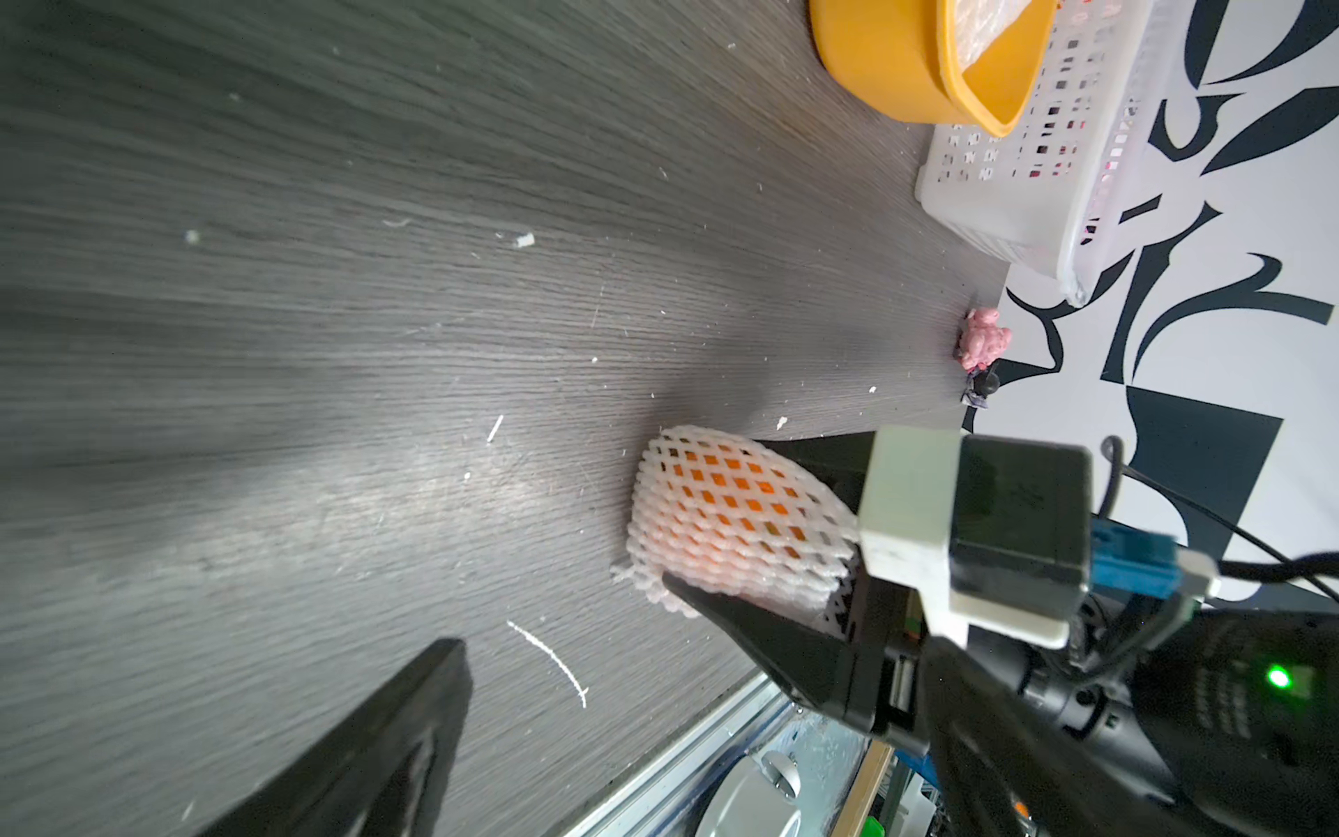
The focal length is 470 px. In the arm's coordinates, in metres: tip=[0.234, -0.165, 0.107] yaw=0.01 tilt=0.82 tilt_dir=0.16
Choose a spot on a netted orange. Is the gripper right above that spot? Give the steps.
Netted orange: pixel (730, 521)
Going straight down, the gripper lands at: (478, 494)
Error right in the image ≈ 0.070 m
Error up in the image ≈ -0.020 m
Image right, in the arm's axes = (cos(yaw), sin(yaw)) = (cos(0.01), sin(0.01)) = (1.000, 0.010)
Image up, in the arm's axes = (-sin(yaw), cos(yaw)) = (-0.010, 1.000)
Move = error right · image right + error up · image up = 0.070 · (1.000, 0.010) + (-0.020) · (-0.010, 1.000) = (0.070, -0.019) m
Goal = tip + move = (0.234, -0.165) + (0.070, -0.019) = (0.304, -0.184) m
Length of the move = √(0.070² + (-0.019)²) = 0.073 m
Lined up (within 0.02 m)? 0.073 ≥ 0.02, so no
